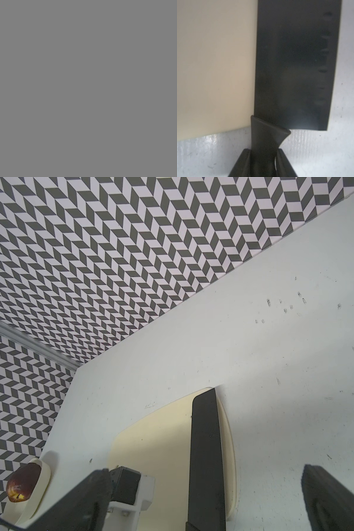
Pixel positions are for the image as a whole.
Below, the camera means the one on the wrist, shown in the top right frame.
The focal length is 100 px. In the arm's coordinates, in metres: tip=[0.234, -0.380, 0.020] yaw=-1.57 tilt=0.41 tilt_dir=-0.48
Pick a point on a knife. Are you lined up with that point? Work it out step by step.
Knife: at (295, 64)
Spot straight below the gripper: (251, 145)
Offset right in the image ≈ 0.039 m
Offset up in the image ≈ 0.072 m
Image right, in the arm's axes = (cos(yaw), sin(yaw)) = (cos(-1.57), sin(-1.57)) = (0.001, -1.000)
Image up, in the arm's axes = (-sin(yaw), cos(yaw)) = (1.000, 0.001)
Move = offset right × image right + offset up × image up = 0.039 × (0.001, -1.000) + 0.072 × (1.000, 0.001) = (0.072, -0.039) m
New position = tip + move = (0.234, -0.380) + (0.072, -0.039) = (0.306, -0.419) m
Length of the move = √(0.072² + (-0.039)²) = 0.082 m
Lined up (within 0.02 m)? 0.082 ≥ 0.02, so no
